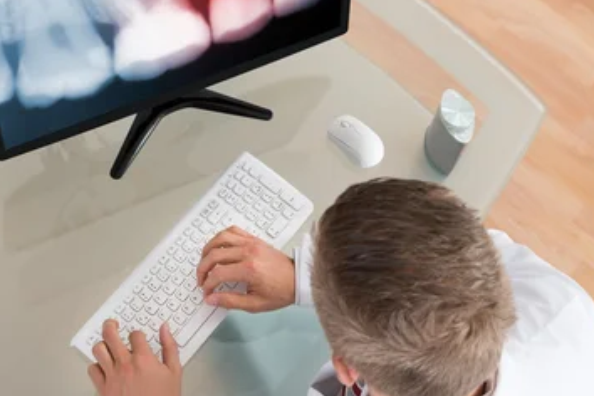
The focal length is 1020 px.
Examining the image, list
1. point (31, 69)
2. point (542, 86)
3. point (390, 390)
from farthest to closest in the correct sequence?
point (542, 86), point (31, 69), point (390, 390)

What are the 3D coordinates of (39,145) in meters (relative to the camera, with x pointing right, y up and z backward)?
(-0.38, 0.08, -1.49)

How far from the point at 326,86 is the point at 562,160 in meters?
1.02

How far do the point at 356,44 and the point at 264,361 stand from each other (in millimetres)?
605

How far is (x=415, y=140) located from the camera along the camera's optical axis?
168cm

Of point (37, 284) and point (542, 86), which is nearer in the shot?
point (37, 284)

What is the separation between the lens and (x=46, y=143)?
4.92ft

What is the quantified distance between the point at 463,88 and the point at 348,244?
30.0 inches

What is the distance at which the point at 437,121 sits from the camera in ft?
5.28

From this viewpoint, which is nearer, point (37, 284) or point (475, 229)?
point (475, 229)

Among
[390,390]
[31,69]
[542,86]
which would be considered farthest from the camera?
[542,86]

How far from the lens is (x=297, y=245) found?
62.2 inches

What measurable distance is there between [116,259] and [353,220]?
0.56 m

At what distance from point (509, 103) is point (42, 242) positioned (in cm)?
81

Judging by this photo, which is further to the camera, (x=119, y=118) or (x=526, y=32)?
(x=526, y=32)

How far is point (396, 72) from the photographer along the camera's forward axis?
5.75ft

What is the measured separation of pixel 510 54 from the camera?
265 centimetres

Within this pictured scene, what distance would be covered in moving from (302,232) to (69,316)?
14.8 inches

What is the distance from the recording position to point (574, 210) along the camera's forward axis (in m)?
2.48

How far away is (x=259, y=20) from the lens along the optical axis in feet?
4.98

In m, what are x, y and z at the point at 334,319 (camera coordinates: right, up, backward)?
(0.04, -0.13, -1.08)

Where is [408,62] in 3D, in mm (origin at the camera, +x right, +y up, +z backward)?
(192, 233, -1774)

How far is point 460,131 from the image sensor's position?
1.59 m
